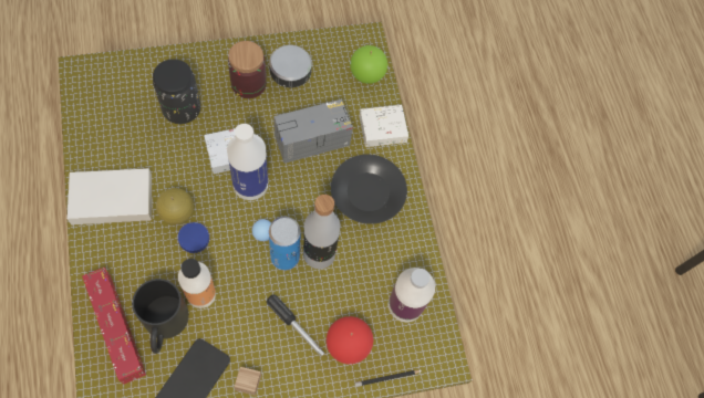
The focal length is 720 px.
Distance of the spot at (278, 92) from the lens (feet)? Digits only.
4.8
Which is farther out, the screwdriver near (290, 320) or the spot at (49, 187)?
spot at (49, 187)
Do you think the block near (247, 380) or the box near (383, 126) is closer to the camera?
block
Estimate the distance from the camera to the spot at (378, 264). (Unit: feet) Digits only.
4.4
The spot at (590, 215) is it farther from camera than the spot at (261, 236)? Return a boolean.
True
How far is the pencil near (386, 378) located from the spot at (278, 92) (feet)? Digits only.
2.0
